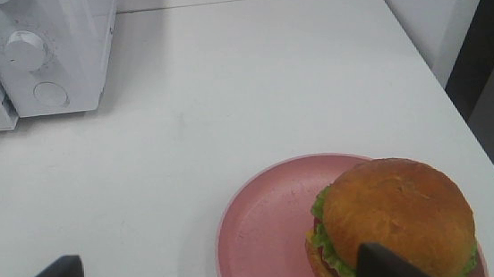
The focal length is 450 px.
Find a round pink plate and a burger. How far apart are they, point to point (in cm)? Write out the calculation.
Round pink plate: pixel (267, 261), depth ≈ 38.3 cm
Burger: pixel (392, 234), depth ≈ 26.2 cm
Difference in the image plane ≈ 7.2 cm
Depth difference = 38.3 - 26.2 = 12.1 cm
Distance = √(difference in the image plane² + depth difference²) = √(7.2² + 12.1²) = 14.1 cm
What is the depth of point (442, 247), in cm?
25.5
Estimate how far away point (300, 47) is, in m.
0.61
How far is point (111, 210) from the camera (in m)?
0.45
